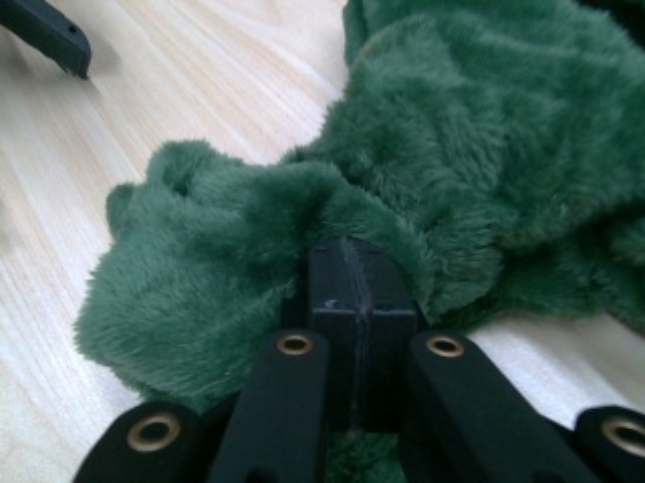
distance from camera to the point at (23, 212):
16.3 centimeters.
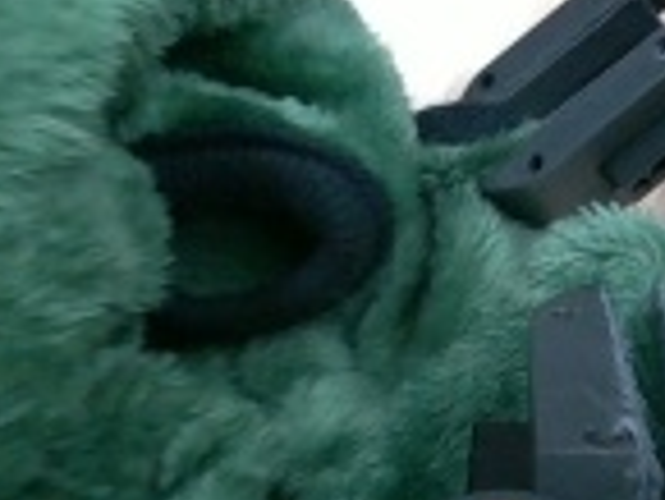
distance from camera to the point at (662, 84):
14.9 centimeters.
